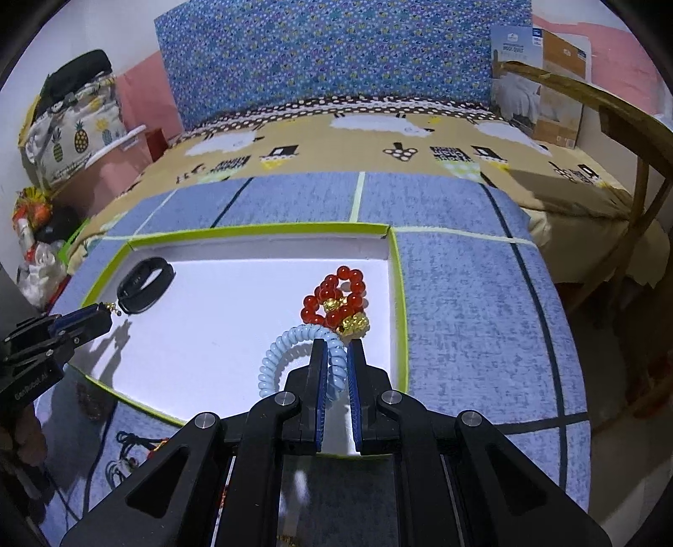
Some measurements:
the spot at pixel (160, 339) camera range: 0.17 m.
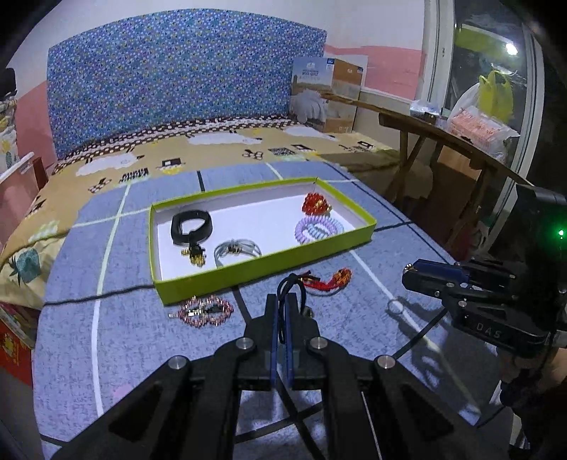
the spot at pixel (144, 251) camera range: 0.24 m.
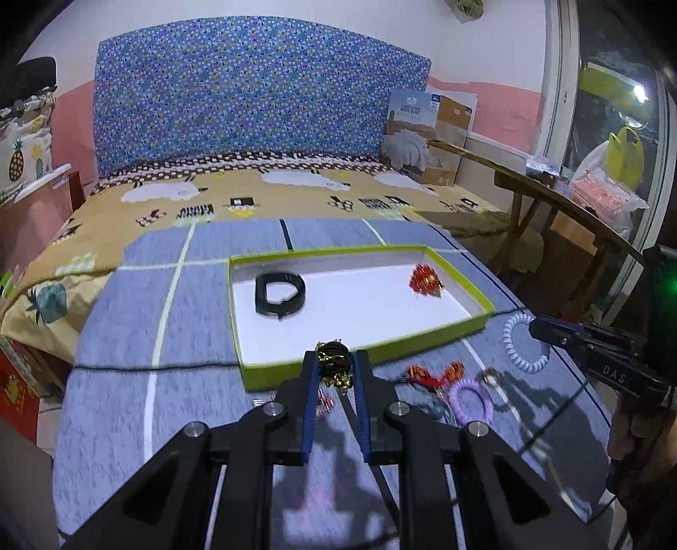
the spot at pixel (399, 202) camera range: 0.87 m.
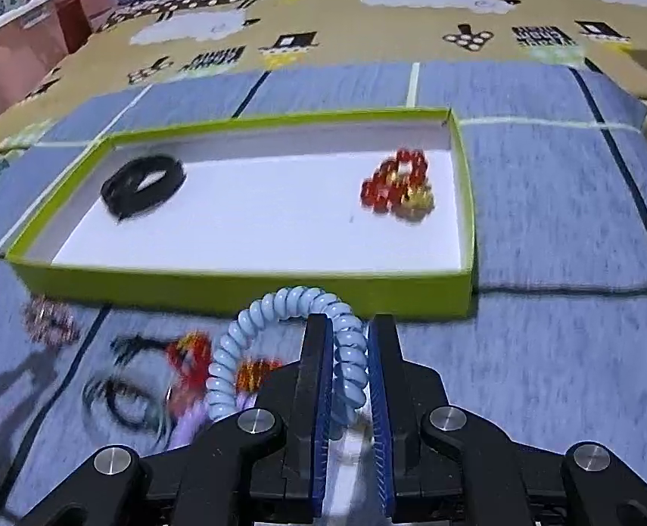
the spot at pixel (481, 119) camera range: 0.33 m.
